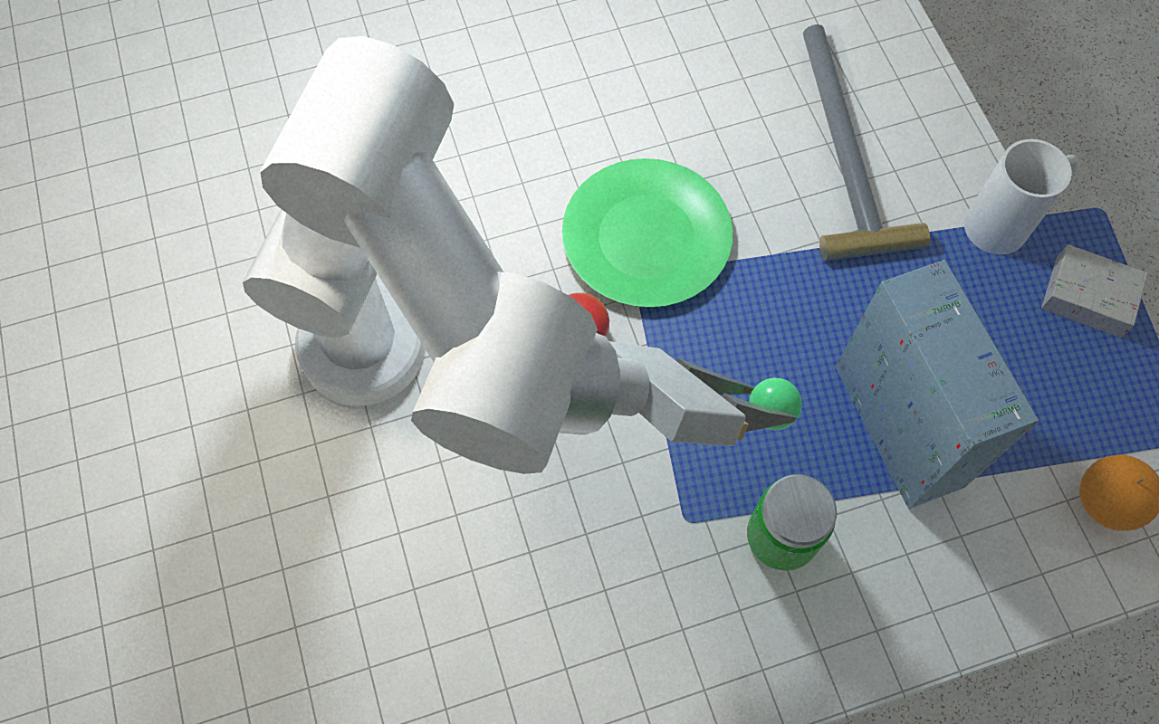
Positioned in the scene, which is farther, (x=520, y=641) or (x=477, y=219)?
(x=477, y=219)

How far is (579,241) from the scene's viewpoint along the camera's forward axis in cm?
114.3

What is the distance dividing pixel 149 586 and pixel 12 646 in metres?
0.129

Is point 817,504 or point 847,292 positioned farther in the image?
point 847,292

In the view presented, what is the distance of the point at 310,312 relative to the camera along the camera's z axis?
35.68 inches

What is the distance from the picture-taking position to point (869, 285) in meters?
1.135

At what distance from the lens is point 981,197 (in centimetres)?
111.6

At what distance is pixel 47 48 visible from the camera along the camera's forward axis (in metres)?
1.261

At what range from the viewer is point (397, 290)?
0.712 meters

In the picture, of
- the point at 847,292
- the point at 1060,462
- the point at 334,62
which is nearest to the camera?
the point at 334,62

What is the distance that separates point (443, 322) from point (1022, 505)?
2.097ft

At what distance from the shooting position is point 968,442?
2.863 ft

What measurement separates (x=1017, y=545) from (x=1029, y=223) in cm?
32.3

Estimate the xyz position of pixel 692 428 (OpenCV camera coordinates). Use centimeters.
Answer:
(7.9, 4.7, 76.3)

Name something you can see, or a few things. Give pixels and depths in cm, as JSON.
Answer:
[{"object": "box", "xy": [1095, 290], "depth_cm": 109.8}, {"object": "ball", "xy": [778, 398], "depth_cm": 86.6}]

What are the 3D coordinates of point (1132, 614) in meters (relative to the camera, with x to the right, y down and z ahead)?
(0.511, 0.233, 1.000)

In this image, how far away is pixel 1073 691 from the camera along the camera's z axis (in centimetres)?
155.7

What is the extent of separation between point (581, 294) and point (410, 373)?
187 mm
